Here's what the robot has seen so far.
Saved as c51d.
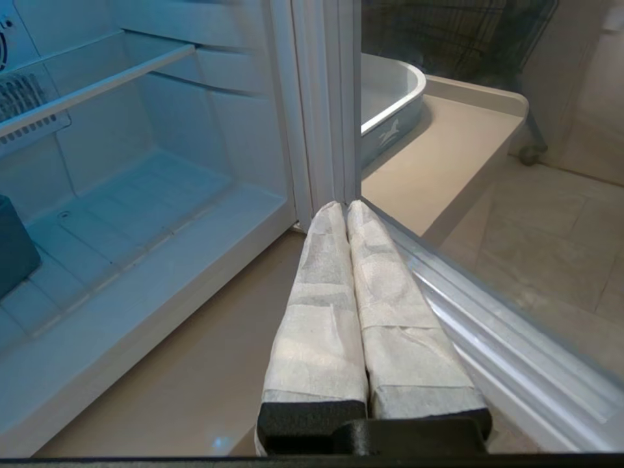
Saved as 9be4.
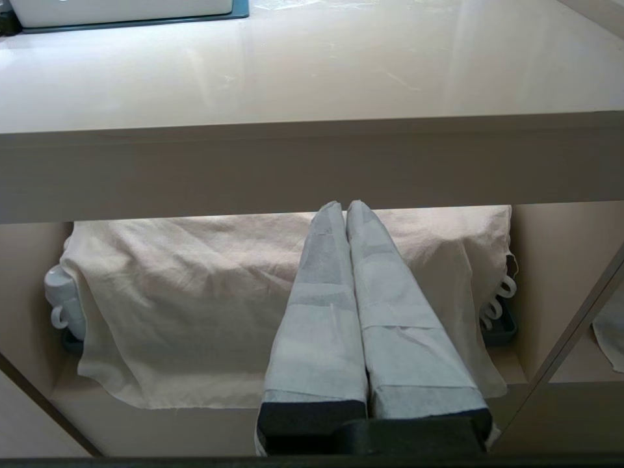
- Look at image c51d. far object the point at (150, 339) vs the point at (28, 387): The point at (150, 339)
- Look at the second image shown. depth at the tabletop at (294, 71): 42.5cm
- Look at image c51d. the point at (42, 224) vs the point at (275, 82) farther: The point at (42, 224)
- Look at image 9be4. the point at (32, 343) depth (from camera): 65.5cm
